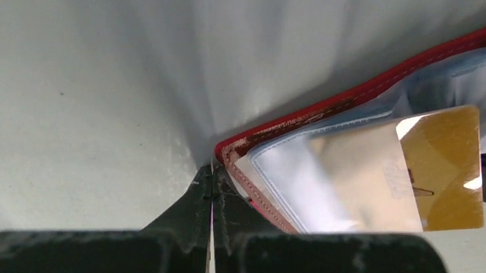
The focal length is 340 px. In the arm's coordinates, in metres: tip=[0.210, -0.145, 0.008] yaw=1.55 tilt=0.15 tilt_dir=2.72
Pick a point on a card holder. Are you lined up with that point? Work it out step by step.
Card holder: pixel (436, 59)
Spot straight below the gripper: (213, 170)
Gap right in the picture ≈ 0.075 m
Gap up in the picture ≈ 0.057 m
Picture right, in the arm's axes = (cos(yaw), sin(yaw)) = (cos(1.55), sin(1.55)) = (0.021, 1.000)
Picture up, in the arm's axes = (-sin(yaw), cos(yaw)) = (-1.000, 0.021)
Move = gap right · picture right + gap up · picture up = 0.075 · (0.021, 1.000) + 0.057 · (-1.000, 0.021) = (-0.055, 0.076) m
Goal = tip + move = (0.210, -0.145) + (-0.055, 0.076) = (0.155, -0.069) m
Length of the move = √((-0.055)² + 0.076²) = 0.094 m
Lined up (within 0.02 m)? 0.094 ≥ 0.02, so no
